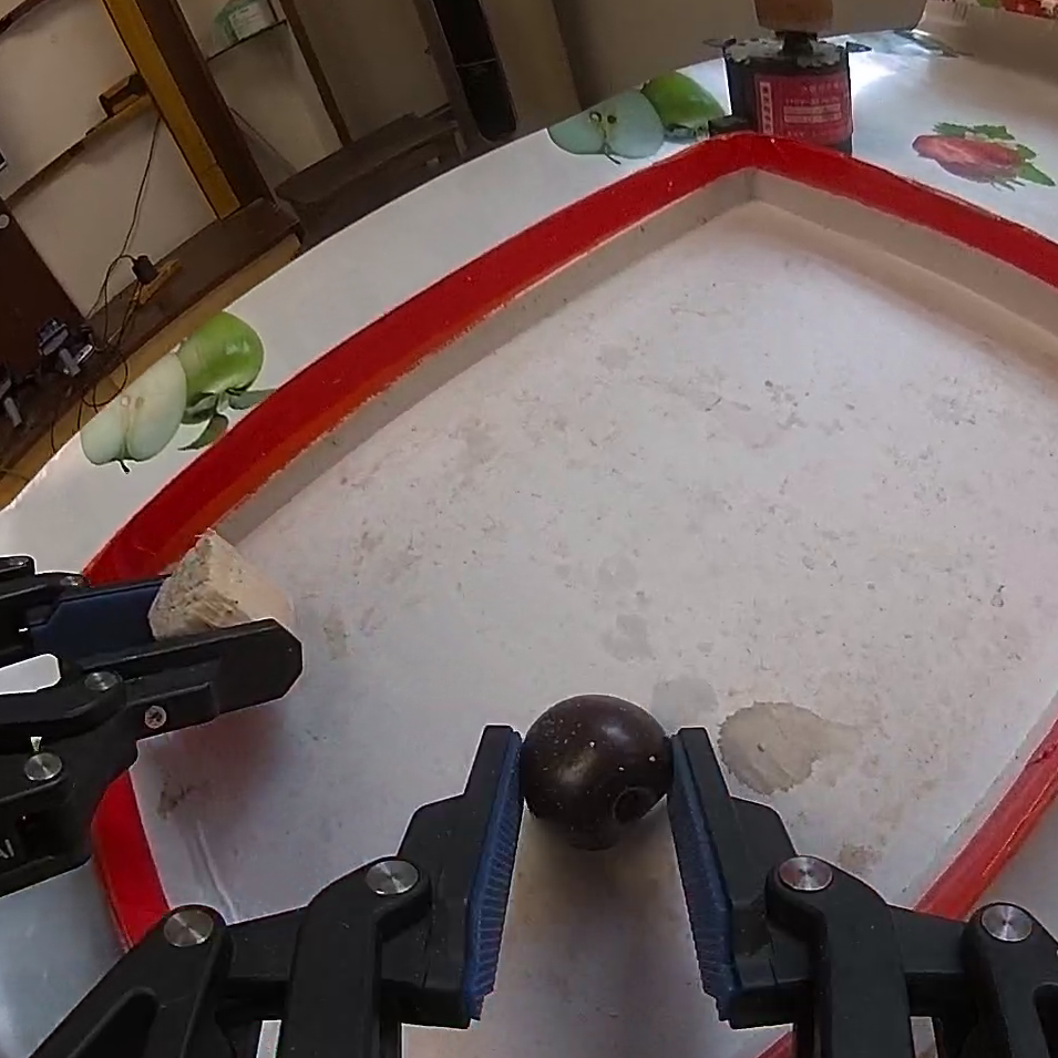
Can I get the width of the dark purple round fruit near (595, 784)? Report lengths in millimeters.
27 mm
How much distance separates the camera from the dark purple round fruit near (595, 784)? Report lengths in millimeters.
110 mm
